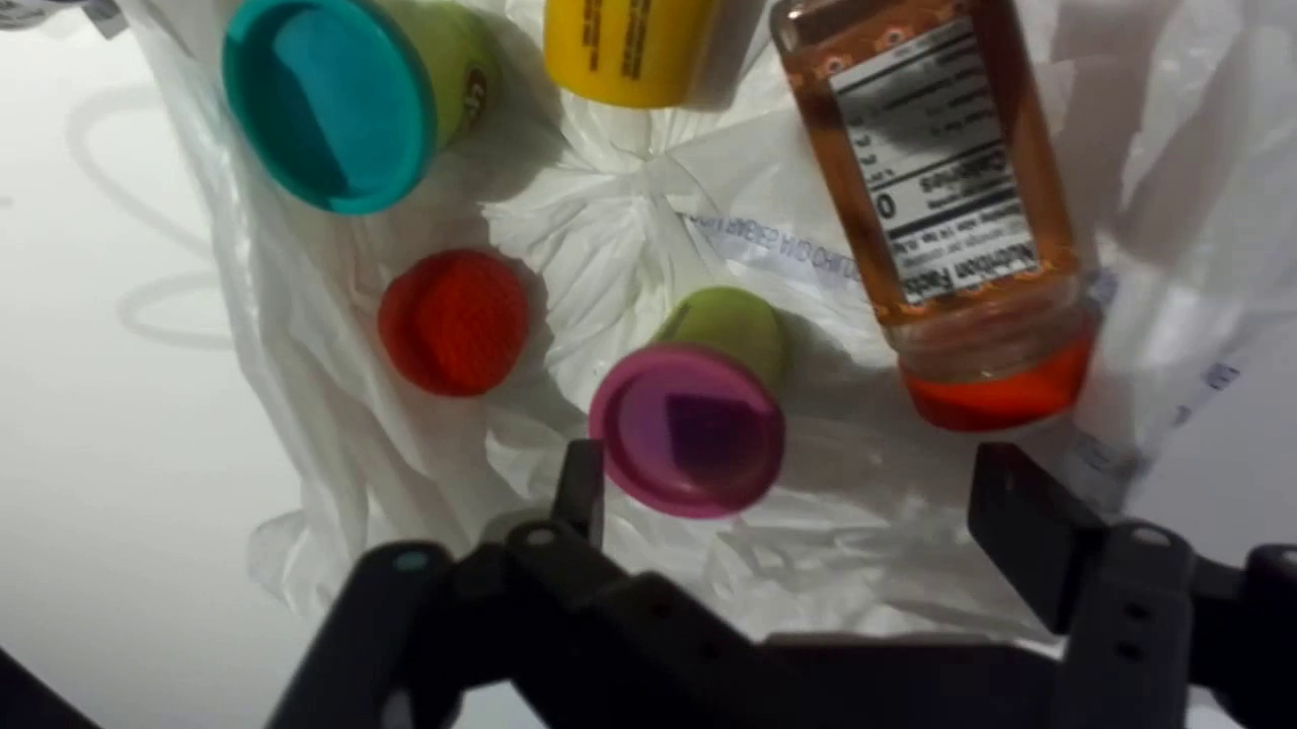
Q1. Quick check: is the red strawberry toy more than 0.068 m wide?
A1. no

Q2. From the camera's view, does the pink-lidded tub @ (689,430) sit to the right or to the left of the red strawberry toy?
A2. right

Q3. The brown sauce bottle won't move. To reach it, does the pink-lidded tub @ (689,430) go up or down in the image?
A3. up

